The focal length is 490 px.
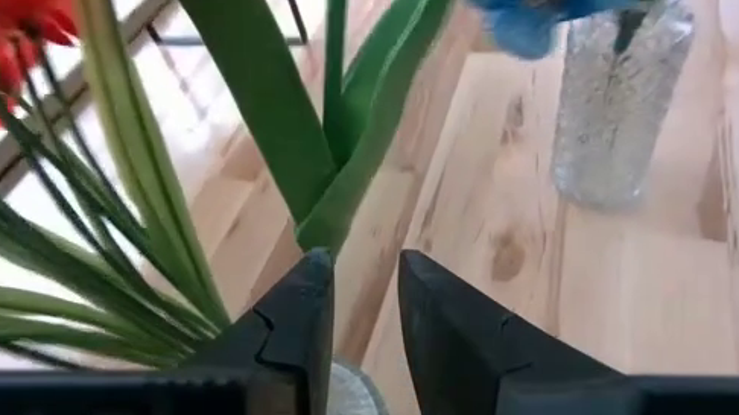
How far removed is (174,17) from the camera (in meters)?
0.59

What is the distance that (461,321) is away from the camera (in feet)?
0.25

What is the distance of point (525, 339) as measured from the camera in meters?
0.07

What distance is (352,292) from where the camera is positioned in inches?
12.34

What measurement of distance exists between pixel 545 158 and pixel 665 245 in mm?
91

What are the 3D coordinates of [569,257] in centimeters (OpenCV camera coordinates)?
(11.8, 2.9, 30.4)

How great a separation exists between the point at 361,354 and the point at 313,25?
1.201 feet

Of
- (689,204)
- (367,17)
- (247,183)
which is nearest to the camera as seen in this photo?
(689,204)

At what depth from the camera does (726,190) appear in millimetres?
312

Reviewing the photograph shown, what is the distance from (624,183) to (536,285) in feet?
0.27

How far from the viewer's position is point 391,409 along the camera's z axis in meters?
0.27

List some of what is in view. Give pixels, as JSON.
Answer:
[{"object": "leafy green stem", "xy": [332, 140]}]

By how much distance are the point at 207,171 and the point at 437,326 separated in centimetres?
35.8

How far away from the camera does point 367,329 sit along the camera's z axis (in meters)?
0.30

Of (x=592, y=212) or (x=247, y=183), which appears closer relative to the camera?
(x=592, y=212)

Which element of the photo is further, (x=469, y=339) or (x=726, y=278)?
(x=726, y=278)

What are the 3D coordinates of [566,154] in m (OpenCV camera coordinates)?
(0.119, -0.033, 0.308)

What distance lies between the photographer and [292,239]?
348 millimetres
